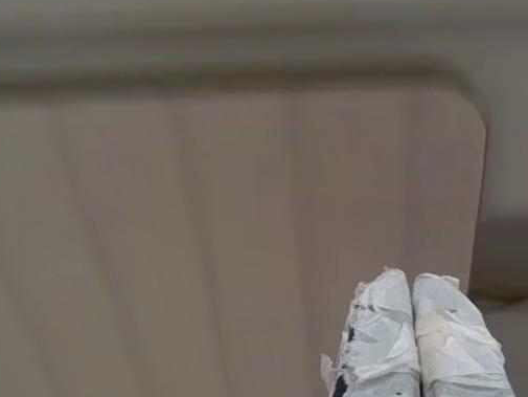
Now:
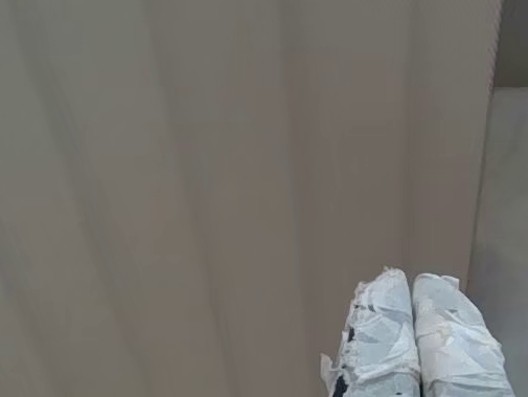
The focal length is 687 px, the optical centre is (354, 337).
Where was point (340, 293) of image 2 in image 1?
out of view
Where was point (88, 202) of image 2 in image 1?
out of view
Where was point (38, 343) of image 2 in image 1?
out of view
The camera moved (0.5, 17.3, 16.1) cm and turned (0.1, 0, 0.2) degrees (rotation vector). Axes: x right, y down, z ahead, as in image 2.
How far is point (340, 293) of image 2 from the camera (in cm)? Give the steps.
Same point in image 1: out of view, so can't triangulate
Depth ≈ 31.5 cm
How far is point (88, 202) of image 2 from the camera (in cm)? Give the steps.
Same point in image 1: out of view, so can't triangulate
Depth ≈ 27.5 cm
